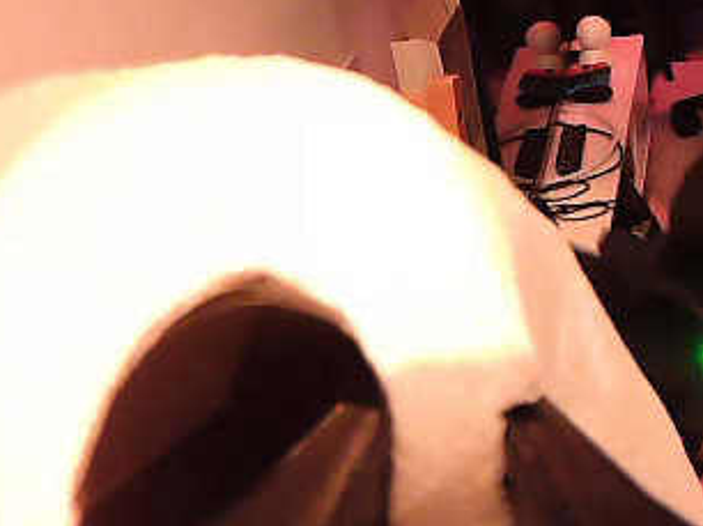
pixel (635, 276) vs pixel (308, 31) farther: pixel (308, 31)
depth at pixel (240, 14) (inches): 51
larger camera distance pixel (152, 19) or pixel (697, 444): pixel (152, 19)
